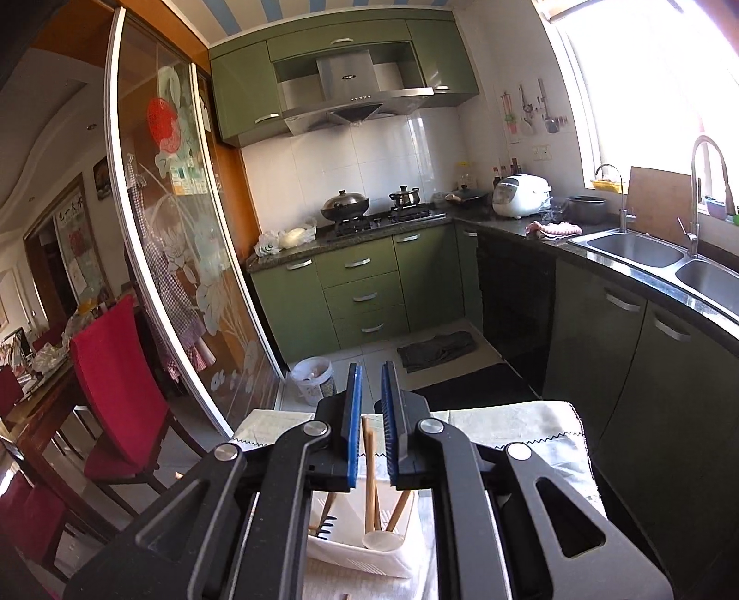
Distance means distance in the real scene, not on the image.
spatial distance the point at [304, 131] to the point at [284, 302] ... 1.25 meters
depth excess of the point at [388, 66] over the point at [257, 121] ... 0.26 meters
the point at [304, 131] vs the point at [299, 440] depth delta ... 1.69 meters
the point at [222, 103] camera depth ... 1.29 meters
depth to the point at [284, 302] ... 1.70 meters
